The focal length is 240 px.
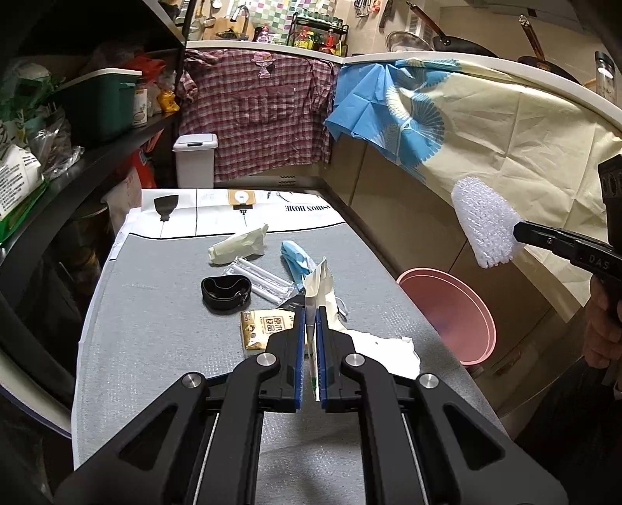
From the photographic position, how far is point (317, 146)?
122.2 cm

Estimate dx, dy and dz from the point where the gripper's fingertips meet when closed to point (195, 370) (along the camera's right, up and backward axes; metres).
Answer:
(-0.120, -0.088, -0.075)

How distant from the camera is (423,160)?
57.6 cm

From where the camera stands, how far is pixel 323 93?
39.48 inches

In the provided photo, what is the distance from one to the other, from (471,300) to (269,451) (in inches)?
19.93

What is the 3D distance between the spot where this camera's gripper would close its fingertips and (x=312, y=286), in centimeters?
1.7

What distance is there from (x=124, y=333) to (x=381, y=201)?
2.912 ft

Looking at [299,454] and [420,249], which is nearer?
[299,454]

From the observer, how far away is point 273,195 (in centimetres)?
51.4

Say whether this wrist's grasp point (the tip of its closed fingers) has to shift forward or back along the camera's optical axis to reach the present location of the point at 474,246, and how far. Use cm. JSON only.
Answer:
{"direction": "forward", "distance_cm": 4.3}

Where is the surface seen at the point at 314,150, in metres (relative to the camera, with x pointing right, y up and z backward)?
(0.016, 0.561, -1.231)

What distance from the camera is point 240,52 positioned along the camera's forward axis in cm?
78.1

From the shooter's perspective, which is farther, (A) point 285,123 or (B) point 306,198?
(A) point 285,123

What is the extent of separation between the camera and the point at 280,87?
96.3 centimetres

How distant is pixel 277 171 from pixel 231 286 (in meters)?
1.148

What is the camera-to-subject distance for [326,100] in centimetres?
103.0

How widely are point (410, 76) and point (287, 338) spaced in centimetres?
85.2

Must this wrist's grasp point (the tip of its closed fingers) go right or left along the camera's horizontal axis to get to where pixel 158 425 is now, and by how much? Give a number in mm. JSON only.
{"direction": "left", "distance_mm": 41}

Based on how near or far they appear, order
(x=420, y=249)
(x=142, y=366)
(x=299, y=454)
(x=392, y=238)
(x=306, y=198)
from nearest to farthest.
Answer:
(x=299, y=454) < (x=142, y=366) < (x=306, y=198) < (x=420, y=249) < (x=392, y=238)

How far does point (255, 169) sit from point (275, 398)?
1.266 metres

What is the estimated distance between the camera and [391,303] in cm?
32.8

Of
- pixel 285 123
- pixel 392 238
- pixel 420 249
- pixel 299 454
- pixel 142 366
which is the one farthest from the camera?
pixel 285 123

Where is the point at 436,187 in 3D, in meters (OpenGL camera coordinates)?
(0.334, 0.174, -0.562)

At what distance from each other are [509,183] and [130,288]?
71.2cm

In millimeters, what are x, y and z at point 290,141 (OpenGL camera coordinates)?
(-107, 582, -1156)

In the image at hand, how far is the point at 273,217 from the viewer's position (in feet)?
1.548

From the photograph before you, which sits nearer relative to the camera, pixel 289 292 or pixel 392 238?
pixel 289 292
